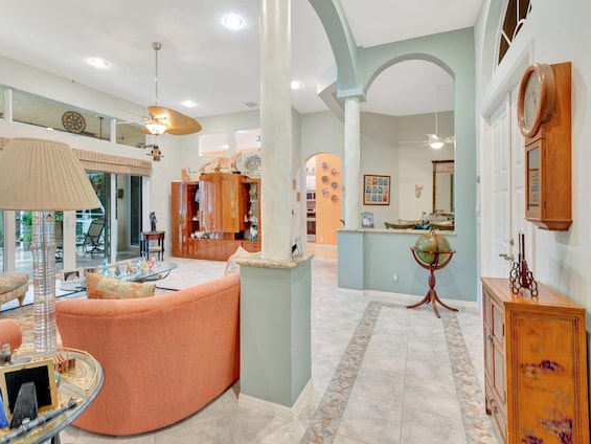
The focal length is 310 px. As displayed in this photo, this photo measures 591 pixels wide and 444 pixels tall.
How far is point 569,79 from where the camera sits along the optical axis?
5.00 ft

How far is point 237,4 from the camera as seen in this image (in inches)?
140

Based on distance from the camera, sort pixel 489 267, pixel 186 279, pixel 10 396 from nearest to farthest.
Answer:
pixel 10 396
pixel 489 267
pixel 186 279

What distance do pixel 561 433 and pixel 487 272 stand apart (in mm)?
2272

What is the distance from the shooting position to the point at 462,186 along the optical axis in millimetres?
3903

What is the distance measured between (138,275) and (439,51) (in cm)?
479

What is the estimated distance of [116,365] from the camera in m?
1.59

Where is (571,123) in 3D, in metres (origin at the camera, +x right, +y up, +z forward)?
(1.30, 0.47, 1.51)

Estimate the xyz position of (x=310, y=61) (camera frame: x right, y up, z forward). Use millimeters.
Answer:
(224, 2576, 4951)

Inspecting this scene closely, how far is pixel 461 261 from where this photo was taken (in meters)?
3.99

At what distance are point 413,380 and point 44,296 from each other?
2.36m

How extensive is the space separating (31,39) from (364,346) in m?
5.80

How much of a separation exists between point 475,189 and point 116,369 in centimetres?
404

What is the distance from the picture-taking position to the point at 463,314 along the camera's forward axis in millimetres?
3702

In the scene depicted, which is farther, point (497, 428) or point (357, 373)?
point (357, 373)

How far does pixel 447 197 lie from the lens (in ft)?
25.2

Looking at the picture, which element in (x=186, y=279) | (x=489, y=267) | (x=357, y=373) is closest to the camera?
(x=357, y=373)

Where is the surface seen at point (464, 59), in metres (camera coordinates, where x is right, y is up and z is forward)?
(2.11, 2.04, 3.95)

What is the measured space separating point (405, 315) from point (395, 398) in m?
1.68

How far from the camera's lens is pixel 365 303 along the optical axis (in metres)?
4.12

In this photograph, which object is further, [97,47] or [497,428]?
[97,47]

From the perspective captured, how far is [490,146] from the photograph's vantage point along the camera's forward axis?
3.36 m

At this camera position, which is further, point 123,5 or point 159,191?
point 159,191
